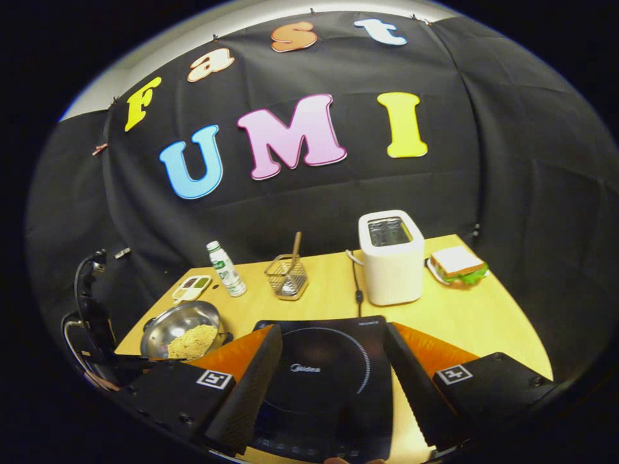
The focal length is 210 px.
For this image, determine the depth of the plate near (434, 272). Approximately 43.8 cm
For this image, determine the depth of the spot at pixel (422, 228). Approximately 78.2 cm
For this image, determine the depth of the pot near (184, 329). Approximately 44.5 cm
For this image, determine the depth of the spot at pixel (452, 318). Approximately 30.2 cm
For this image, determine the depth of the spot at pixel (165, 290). Approximately 95.4 cm
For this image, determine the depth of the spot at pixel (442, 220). Approximately 75.7 cm
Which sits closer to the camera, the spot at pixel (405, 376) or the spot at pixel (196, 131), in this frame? The spot at pixel (405, 376)
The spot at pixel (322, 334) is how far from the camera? Approximately 32.5 cm
